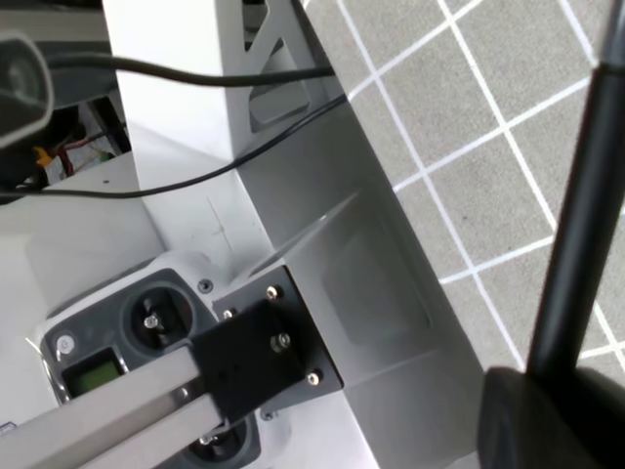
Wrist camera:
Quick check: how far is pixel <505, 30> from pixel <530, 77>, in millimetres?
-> 25 mm
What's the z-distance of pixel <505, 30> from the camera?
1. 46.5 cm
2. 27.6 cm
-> 2. 27.6 cm
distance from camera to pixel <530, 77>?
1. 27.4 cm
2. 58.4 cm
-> 1. 27.4 cm
